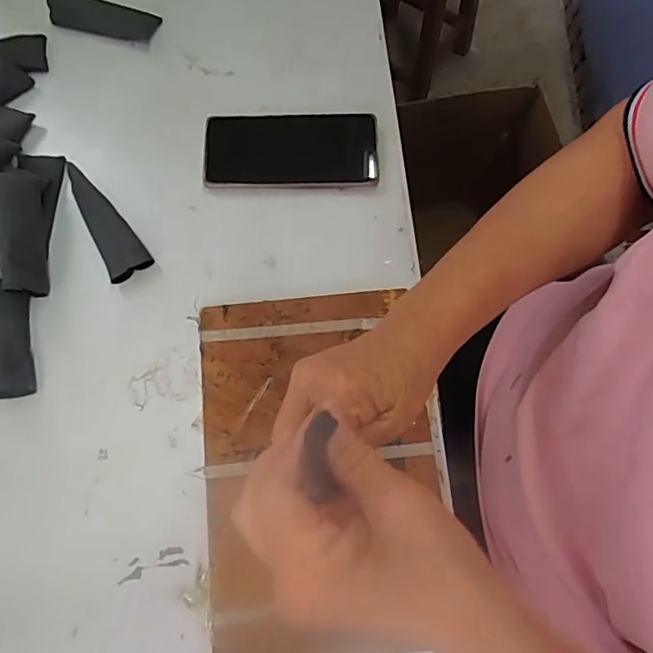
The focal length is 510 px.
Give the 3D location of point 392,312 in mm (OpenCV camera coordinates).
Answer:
(41, -9, 314)

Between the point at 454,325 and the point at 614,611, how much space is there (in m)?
0.178

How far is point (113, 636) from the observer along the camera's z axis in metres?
0.372

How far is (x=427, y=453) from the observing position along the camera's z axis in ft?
1.304

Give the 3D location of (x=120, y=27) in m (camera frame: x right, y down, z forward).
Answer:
(-0.211, -0.307, 0.520)

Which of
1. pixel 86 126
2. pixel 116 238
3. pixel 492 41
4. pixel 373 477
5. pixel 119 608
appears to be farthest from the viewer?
pixel 492 41

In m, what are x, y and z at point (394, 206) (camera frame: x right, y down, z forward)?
(0.062, -0.111, 0.467)

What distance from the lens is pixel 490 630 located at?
187 mm

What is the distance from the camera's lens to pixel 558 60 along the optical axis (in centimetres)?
147.4

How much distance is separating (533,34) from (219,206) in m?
1.400

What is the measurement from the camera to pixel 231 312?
42.9 cm

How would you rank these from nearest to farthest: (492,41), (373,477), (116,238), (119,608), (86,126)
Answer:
(373,477)
(119,608)
(116,238)
(86,126)
(492,41)

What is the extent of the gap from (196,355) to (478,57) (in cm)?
139.1

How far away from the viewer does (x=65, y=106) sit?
49.9 cm

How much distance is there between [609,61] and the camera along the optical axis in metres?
1.396

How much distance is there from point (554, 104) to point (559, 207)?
136.9 cm

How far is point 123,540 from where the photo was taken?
0.389 metres

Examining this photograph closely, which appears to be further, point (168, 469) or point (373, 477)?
point (168, 469)

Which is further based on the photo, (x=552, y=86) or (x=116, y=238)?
(x=552, y=86)

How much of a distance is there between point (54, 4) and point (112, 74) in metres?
0.092

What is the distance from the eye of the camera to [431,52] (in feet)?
4.503

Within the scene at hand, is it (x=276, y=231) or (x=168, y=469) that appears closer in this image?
(x=168, y=469)

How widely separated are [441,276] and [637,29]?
1503 millimetres
